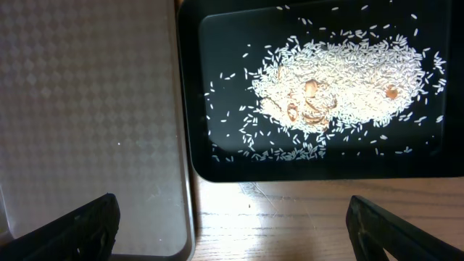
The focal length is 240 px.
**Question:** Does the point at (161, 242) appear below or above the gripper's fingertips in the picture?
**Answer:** In the picture, the point at (161, 242) is below the gripper's fingertips.

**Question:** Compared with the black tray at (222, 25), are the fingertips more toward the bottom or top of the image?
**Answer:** The fingertips are closer to the bottom edge than the black tray at (222, 25).

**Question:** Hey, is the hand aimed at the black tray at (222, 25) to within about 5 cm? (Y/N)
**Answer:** N

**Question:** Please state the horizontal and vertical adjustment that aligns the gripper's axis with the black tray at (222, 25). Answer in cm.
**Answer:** It's 0.9 cm left and 6.8 cm up in the gripper's frame.

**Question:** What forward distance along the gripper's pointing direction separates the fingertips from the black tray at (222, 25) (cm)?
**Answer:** I'd say 20.7 cm.

